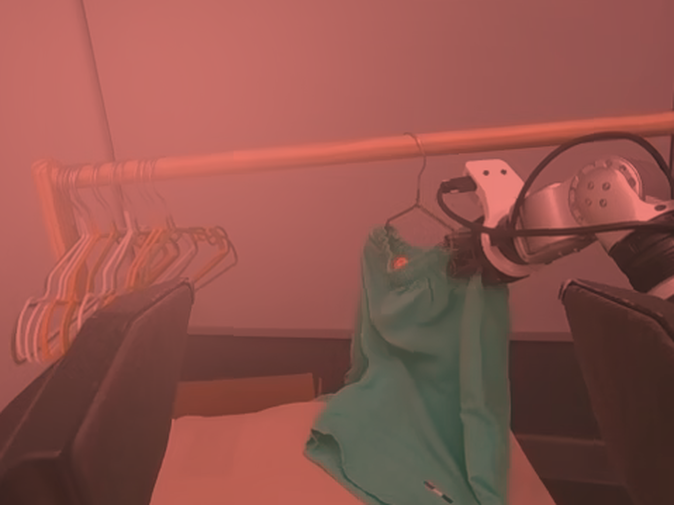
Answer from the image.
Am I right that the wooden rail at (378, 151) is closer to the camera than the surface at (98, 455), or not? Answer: no
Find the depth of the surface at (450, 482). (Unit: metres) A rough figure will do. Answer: 0.51
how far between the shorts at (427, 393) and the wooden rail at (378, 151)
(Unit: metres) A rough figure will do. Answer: 0.27
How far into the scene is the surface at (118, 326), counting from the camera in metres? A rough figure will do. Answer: 0.08
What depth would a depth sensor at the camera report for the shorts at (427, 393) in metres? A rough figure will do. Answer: 0.59
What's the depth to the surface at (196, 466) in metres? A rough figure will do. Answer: 0.58
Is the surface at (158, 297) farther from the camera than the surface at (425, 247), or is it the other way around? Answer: surface at (425, 247)
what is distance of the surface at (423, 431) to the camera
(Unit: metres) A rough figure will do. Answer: 0.58
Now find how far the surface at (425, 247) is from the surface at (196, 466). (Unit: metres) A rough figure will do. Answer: 0.34
